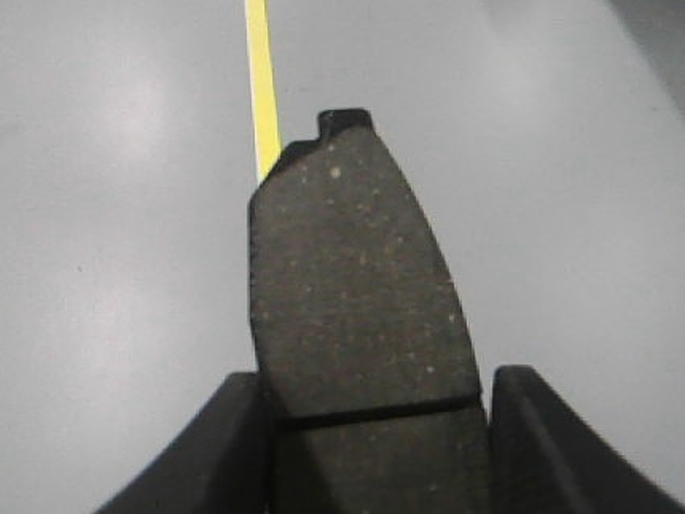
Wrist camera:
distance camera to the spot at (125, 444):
122 centimeters
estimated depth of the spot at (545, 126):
175 centimeters
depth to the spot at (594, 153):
169 centimeters
